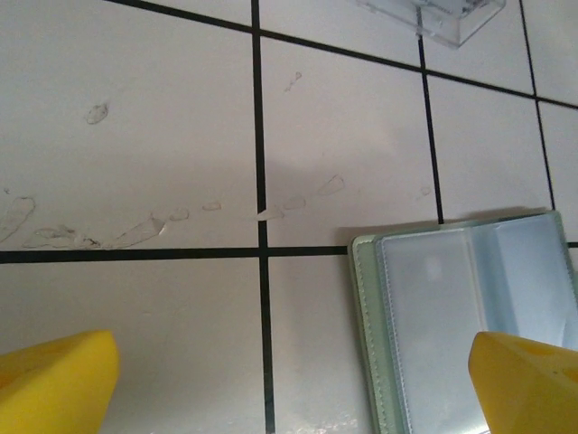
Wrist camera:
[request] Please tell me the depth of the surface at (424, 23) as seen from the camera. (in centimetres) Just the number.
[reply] 20.6
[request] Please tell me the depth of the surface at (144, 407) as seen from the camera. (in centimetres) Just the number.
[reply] 12.0
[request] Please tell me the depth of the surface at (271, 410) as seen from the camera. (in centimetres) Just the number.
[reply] 13.7
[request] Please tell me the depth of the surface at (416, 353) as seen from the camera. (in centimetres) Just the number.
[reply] 15.8
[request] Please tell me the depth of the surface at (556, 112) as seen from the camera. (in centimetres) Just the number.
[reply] 24.6
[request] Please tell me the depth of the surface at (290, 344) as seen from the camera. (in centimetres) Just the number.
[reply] 14.4
